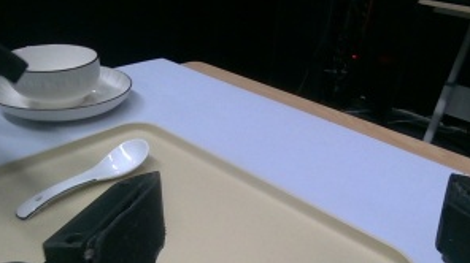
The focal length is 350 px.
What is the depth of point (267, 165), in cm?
41.1
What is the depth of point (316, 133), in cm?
49.4
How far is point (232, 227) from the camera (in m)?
0.315
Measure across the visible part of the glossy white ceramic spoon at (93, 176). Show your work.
Actual span ≈ 13.0 cm
Edges: (24, 217), (147, 145)
Apparent span = √((147 - 24)² + (217 - 145)²) = 143 px
